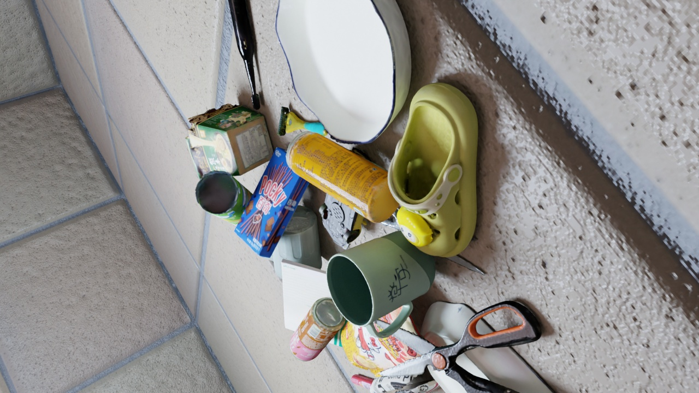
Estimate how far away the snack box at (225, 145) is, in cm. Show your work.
Endpoints: (186, 140), (271, 140)
Real span ≈ 14.3 cm
Span in pixels = 271 - 186 = 85 px
Focal length ≈ 500 px
Depth = focal length × real span / span in pixels = 500 × 14.3 / 85 = 84.1 cm
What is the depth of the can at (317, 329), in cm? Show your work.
Endpoints: (335, 305), (293, 354)
Real span ≈ 10.8 cm
Span in pixels = √((335 - 293)² + (354 - 305)²) = 65 px
Depth = focal length × real span / span in pixels = 500 × 10.8 / 65 = 83.1 cm
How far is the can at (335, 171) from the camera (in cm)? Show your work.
Endpoints: (291, 141), (397, 208)
Real span ≈ 14.6 cm
Span in pixels = √((397 - 291)² + (208 - 141)²) = 125 px
Depth = focal length × real span / span in pixels = 500 × 14.6 / 125 = 58.4 cm
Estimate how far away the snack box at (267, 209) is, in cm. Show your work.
Endpoints: (285, 150), (241, 239)
Real span ≈ 15.4 cm
Span in pixels = √((285 - 241)² + (239 - 150)²) = 99 px
Depth = focal length × real span / span in pixels = 500 × 15.4 / 99 = 77.8 cm
